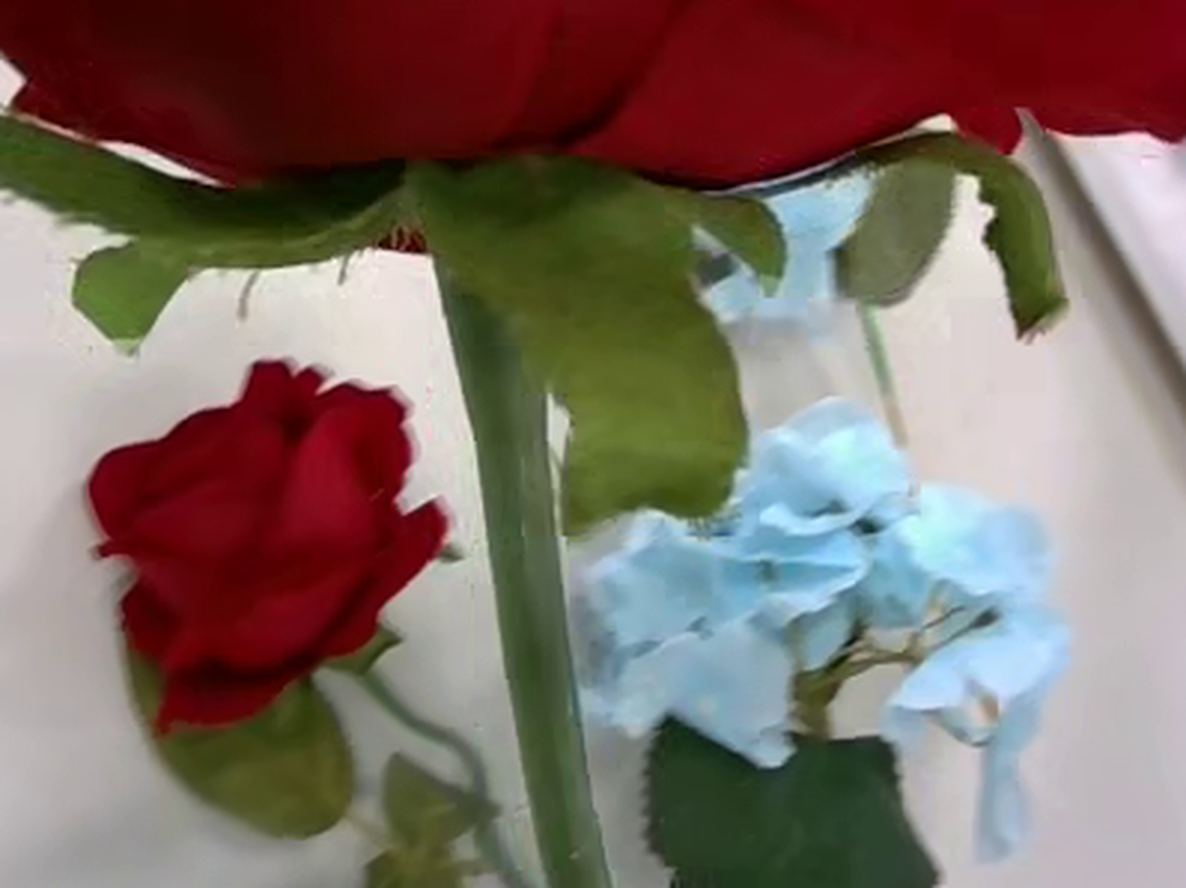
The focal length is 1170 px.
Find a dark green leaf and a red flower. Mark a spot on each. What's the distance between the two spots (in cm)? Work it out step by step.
Dark green leaf: at (823, 838), depth ≈ 30.5 cm
Red flower: at (287, 528), depth ≈ 26.4 cm
Gap in the image plane ≈ 15.6 cm
Depth gap = 30.5 − 26.4 = 4.1 cm
Distance = √(gap in the image plane² + depth gap²) = √(15.6² + 4.1²) = 16.1 cm
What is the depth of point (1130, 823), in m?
0.525
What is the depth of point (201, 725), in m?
0.274
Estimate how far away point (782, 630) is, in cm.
33.3
